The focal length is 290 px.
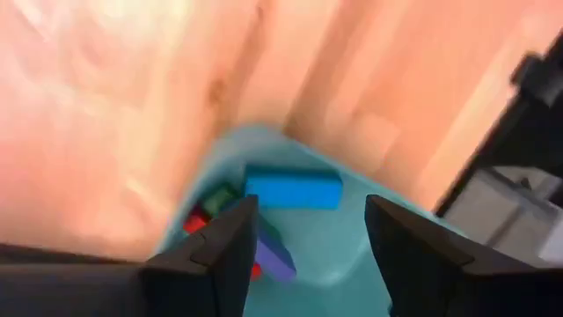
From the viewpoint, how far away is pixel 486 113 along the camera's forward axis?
0.252m

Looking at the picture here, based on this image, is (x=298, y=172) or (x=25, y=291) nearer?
(x=25, y=291)

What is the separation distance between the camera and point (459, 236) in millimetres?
71

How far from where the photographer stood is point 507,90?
24.6cm

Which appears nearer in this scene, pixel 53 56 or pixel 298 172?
pixel 53 56

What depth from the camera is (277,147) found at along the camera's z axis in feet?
0.714

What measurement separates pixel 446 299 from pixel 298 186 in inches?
6.13

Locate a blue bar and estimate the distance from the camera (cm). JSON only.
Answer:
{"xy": [292, 187], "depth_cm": 21.4}

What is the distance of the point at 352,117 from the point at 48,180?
0.220 metres

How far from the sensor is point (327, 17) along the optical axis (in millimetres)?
185

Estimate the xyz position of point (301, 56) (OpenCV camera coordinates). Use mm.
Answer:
(12, -71, 193)

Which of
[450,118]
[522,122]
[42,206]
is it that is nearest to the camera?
[42,206]

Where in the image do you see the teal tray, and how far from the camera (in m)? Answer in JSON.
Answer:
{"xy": [352, 265], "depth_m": 0.289}

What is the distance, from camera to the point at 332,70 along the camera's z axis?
202mm

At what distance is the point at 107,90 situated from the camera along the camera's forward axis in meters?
0.174

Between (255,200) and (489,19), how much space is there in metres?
0.232

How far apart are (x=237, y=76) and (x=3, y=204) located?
180mm

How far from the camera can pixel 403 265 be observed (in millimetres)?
78

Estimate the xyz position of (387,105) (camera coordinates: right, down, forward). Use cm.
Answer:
(8.2, -4.5, 22.5)
